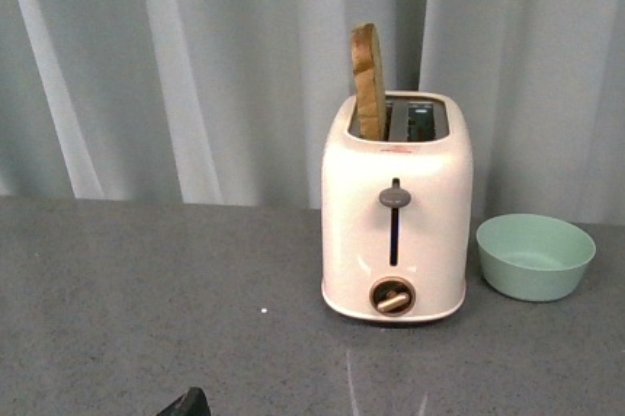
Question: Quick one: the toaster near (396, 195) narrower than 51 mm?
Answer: No.

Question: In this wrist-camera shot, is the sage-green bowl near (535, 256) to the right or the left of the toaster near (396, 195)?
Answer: right

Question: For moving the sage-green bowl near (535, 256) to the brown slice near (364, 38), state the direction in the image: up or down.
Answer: up

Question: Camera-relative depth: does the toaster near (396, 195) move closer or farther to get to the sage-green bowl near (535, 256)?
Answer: farther

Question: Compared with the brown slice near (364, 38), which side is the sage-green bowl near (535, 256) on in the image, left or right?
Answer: right

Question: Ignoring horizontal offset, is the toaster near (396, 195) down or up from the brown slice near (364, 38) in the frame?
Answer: down

